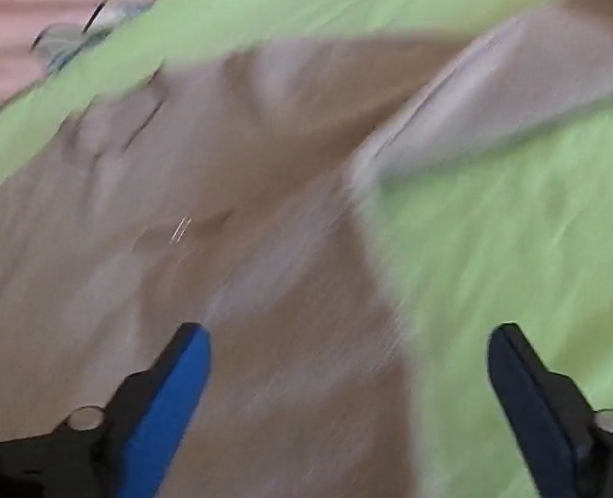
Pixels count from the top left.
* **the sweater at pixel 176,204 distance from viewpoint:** 326 mm.
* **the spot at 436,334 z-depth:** 190 mm.
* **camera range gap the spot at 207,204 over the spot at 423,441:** 154 mm.
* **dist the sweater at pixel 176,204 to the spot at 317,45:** 164 mm.
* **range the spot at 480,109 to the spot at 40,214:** 399 mm.
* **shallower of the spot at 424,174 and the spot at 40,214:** The spot at 424,174.
